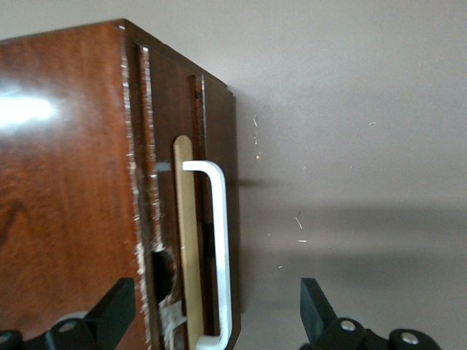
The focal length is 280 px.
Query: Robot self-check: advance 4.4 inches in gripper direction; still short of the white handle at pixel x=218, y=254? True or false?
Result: False.
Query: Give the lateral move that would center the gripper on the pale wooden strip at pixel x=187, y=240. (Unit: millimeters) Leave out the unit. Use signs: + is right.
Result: -27
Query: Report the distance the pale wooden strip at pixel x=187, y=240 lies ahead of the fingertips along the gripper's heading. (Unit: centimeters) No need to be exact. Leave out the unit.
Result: 6
